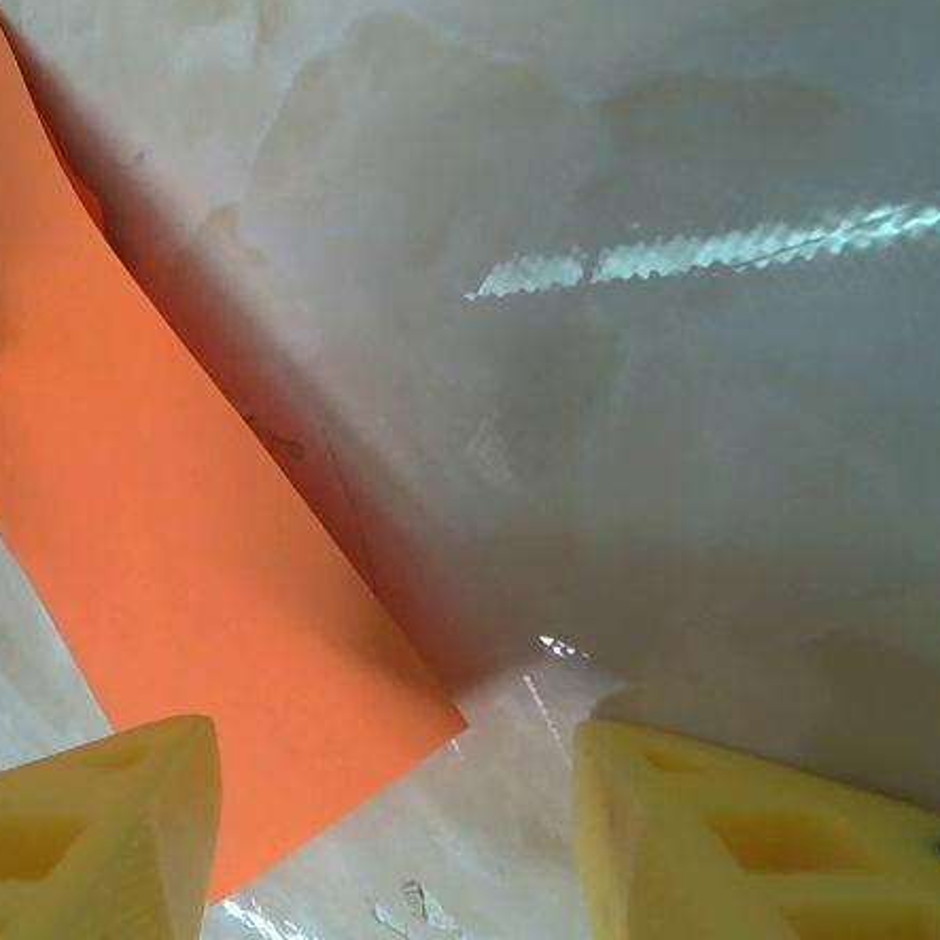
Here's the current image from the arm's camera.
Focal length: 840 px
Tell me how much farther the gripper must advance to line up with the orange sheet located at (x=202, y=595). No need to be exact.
4 cm
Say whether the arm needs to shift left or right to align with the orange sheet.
left
